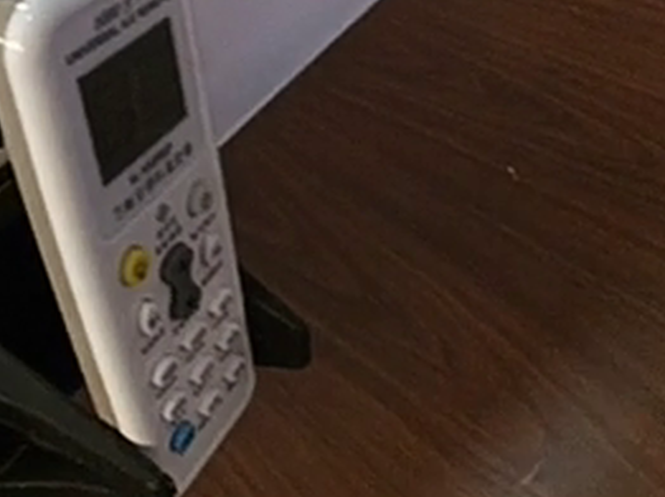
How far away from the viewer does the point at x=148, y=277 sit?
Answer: 171 millimeters.
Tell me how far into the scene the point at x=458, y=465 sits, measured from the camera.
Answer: 494 millimeters.
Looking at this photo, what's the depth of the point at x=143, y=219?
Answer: 163 millimeters.
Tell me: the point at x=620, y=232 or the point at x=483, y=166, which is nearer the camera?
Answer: The point at x=620, y=232.
